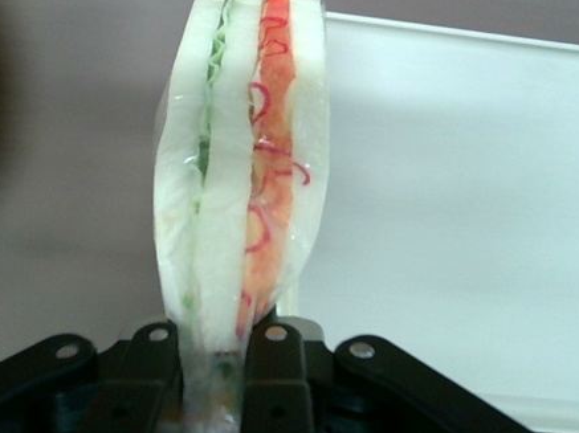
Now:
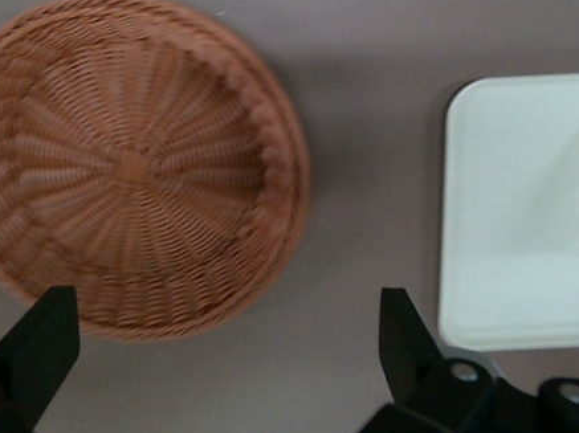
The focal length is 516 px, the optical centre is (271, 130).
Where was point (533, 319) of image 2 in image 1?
hidden
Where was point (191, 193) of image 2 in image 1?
out of view
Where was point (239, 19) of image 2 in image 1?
out of view
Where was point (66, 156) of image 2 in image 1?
out of view
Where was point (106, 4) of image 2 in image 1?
out of view
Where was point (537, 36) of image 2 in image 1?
out of view
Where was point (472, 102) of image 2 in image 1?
hidden
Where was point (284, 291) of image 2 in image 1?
out of view
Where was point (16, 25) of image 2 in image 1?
out of view
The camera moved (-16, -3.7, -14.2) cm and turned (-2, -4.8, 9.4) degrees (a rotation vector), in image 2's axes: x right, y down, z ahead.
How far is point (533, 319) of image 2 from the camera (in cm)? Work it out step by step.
In image 1: hidden, so can't triangulate
Depth by eye ≈ 49.2 cm
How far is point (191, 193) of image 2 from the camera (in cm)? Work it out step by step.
In image 1: out of view, so can't triangulate
Depth by eye ≈ 45.0 cm
